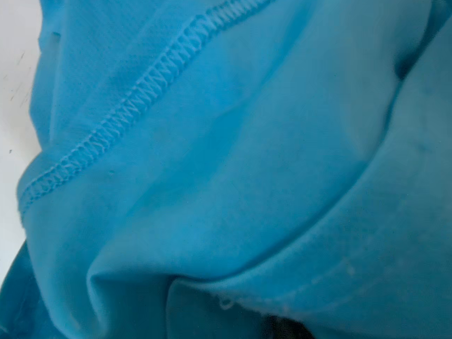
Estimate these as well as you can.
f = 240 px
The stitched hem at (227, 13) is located 101 mm from the end effector's fingertips.
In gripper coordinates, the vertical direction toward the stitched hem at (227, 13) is up.
